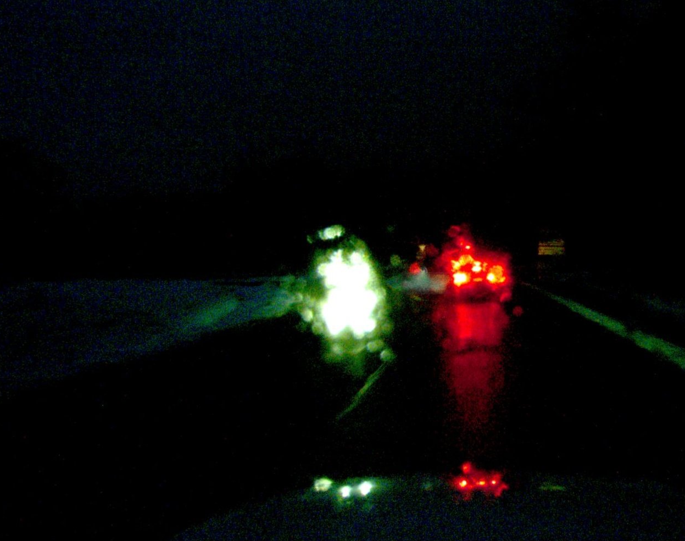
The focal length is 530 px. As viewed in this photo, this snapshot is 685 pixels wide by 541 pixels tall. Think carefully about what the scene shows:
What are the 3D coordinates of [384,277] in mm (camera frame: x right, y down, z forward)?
(2420, 408, 30970)

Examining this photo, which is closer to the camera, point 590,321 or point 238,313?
point 590,321

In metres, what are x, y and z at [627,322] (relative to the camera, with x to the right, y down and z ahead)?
(6.44, 1.20, 11.14)

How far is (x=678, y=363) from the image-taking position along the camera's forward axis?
6.92 metres

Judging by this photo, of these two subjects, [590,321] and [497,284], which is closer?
[590,321]

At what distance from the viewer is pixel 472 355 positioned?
28.6ft

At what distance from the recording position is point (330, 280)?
37194mm

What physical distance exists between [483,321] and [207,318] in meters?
10.7

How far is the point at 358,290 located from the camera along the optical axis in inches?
1460

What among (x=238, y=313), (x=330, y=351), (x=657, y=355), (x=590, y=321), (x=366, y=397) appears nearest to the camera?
(x=366, y=397)

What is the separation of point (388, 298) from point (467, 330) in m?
18.8

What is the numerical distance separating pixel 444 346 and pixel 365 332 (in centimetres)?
327

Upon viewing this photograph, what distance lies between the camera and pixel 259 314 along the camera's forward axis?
19045 millimetres

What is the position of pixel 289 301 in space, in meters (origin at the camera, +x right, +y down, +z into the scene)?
(-2.19, 1.36, 24.81)

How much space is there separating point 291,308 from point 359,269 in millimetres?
15420

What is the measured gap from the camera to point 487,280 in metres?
22.8

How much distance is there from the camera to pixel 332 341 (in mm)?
11563

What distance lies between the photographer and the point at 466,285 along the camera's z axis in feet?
75.5

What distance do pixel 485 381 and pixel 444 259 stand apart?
79.8ft

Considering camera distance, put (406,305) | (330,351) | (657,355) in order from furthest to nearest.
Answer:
(406,305), (330,351), (657,355)

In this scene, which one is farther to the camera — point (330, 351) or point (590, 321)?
point (590, 321)

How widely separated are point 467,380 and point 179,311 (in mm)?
14532

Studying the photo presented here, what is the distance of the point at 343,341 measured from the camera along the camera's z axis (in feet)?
37.1
